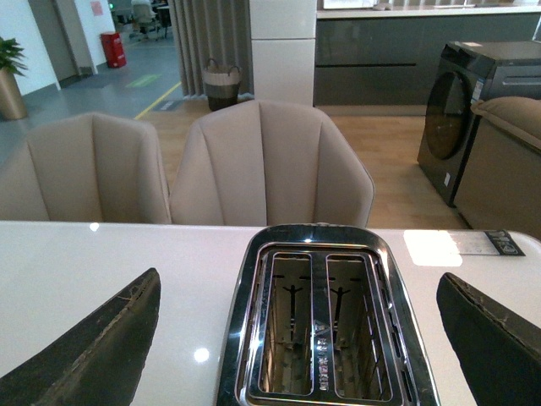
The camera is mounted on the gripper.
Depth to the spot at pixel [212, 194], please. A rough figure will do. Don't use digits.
eighty-five centimetres
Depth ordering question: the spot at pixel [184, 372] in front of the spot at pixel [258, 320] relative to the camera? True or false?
false
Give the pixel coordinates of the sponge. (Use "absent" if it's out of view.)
absent
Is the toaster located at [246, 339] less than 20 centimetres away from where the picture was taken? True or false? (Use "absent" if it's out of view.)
false
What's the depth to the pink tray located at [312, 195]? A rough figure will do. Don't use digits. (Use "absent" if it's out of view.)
absent
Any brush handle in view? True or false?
false
